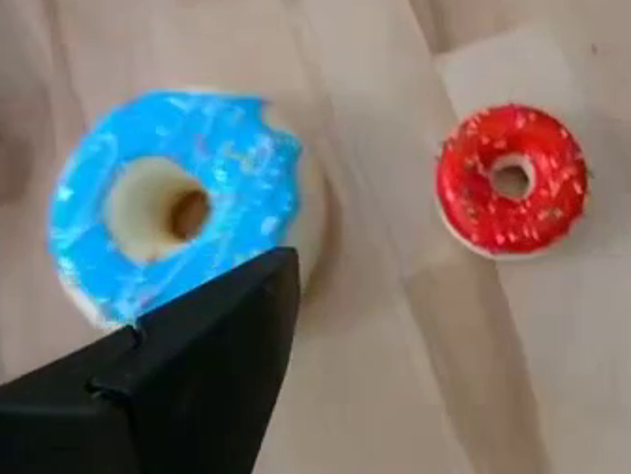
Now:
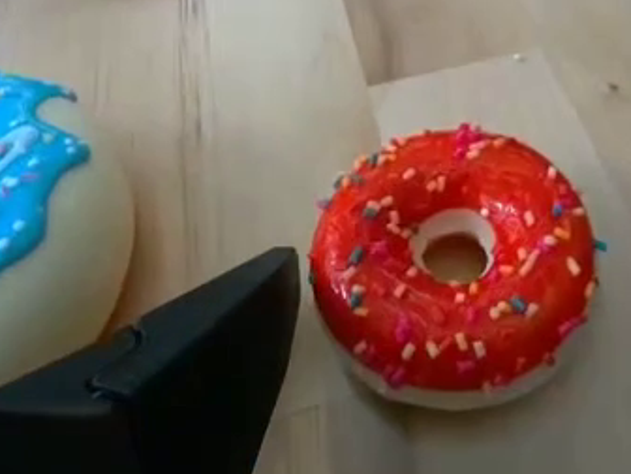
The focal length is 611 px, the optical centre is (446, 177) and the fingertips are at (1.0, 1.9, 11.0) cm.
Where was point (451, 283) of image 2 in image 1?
[515, 200]
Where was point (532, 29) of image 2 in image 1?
[541, 3]
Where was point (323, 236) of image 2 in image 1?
[442, 178]
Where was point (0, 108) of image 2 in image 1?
[243, 124]
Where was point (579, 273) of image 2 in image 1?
[581, 193]
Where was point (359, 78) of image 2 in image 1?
[426, 51]
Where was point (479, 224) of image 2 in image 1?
[525, 163]
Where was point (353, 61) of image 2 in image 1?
[420, 38]
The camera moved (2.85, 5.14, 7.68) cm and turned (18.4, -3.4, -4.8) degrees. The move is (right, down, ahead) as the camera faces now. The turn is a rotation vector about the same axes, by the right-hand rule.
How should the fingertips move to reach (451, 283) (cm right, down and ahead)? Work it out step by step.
Match in image 1: (515, 200)
Lens distortion: small
With the camera's turn undone = (515, 200) rotated by (-18.4, 3.4, 4.8) degrees = (547, 415)
Shift in y = 415 − 283 = 132 px
Pixels from centre = 415 − 177 = 238 px
Depth = (focal length × move down − pixels from centre × move ahead) / shift = (611 × 5.14 − 238 × 7.68) / 132 = (3140.54 − 1827.84) / 132 = 1312.7 / 132 = 9.9 cm
Right of the camera = (x − centre x) × depth / focal length = (451 − 446) × 9.9 / 611 = 0.1 cm
Down from the camera = (y − centre y) × depth / focal length = (283 − 177) × 9.9 / 611 = 1.7 cm
Offset = (right, down, depth) − fingertips = (0.1, 1.7, 9.9) − (1.0, 1.9, 11.0) = (-0.9, -0.2, -1.1) cm
Between the fingers? yes
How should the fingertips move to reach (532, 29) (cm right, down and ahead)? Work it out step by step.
Match in image 1: (541, 3)
Lens distortion: small
With the camera's turn undone = (541, 3) rotated by (-18.4, 3.4, 4.8) degrees = (581, 213)
Shift in y = 213 − 29 = 184 px
Pixels from centre = 213 − 177 = 36 px
Depth = (focal length × move down − pixels from centre × move ahead) / shift = (611 × 5.14 − 36 × 7.68) / 184 = (3140.54 − 276.48) / 184 = 2864.06 / 184 = 15.6 cm
Right of the camera = (x − centre x) × depth / focal length = (532 − 446) × 15.6 / 611 = 2.2 cm
Down from the camera = (y − centre y) × depth / focal length = (29 − 177) × 15.6 / 611 = -3.8 cm
Offset = (right, down, depth) − fingertips = (2.2, -3.8, 15.6) − (1.0, 1.9, 11.0) = (1.2, -5.7, 4.6) cm
Between the fingers? no
